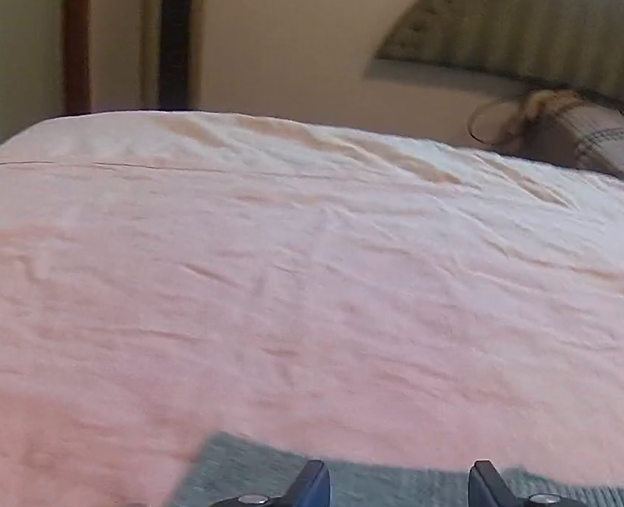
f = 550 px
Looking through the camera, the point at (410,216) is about 0.424 m away.
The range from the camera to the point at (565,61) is 1.215 m.
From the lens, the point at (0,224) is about 0.366 m away.
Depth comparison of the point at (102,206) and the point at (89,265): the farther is the point at (102,206).
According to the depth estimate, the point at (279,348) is 0.277 m from the camera.
